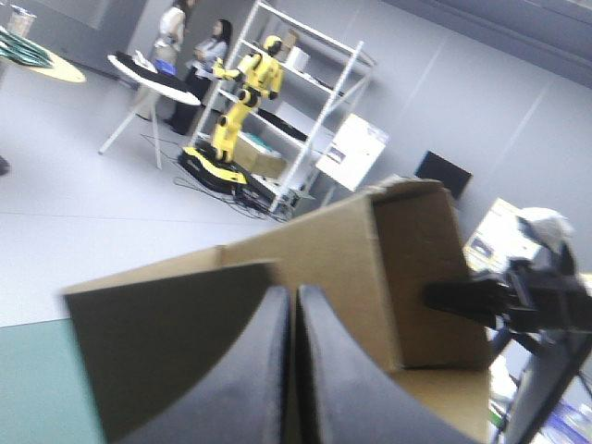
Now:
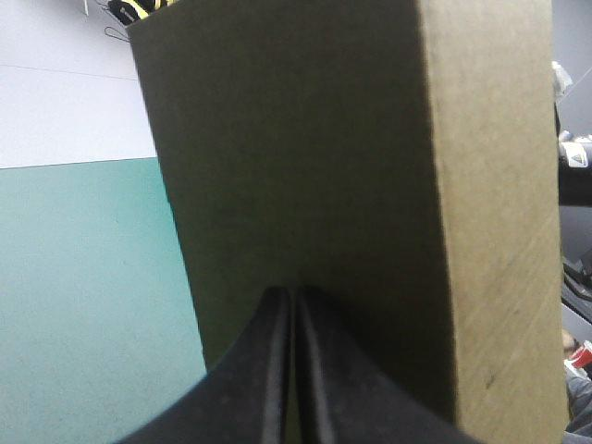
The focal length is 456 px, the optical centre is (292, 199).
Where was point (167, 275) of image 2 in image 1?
hidden
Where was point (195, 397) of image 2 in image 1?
on the gripper
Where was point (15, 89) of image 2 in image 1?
[96, 236]
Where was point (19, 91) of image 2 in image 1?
[100, 238]
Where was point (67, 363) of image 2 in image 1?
out of view
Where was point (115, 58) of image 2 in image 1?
[181, 204]
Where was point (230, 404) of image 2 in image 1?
on the gripper
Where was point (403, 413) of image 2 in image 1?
on the gripper
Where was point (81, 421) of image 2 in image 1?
out of view
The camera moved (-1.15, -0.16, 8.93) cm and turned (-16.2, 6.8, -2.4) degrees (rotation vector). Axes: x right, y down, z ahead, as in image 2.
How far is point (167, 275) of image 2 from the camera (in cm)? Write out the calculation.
Match in image 1: hidden, so can't triangulate
Depth by eye ≈ 66.8 cm
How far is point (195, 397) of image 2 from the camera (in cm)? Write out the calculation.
Match in image 1: it moves with the camera, so can't triangulate
Depth by eye ≈ 7.0 cm
